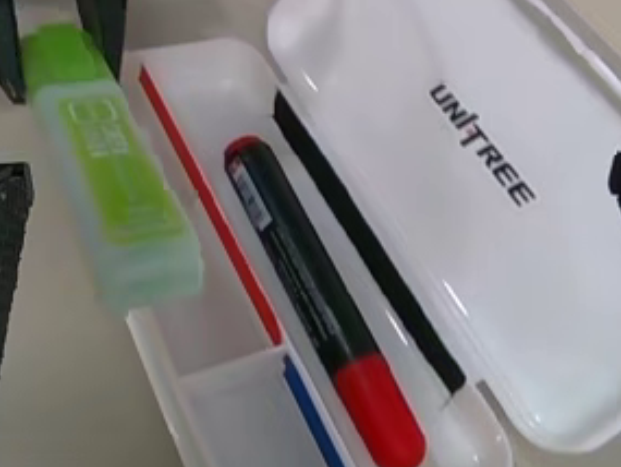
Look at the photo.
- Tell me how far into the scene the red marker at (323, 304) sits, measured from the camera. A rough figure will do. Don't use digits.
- Twenty-nine centimetres.
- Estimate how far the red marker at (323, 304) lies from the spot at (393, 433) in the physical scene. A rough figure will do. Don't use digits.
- Five centimetres.
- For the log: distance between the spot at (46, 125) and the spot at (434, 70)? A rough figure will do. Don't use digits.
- Thirteen centimetres.
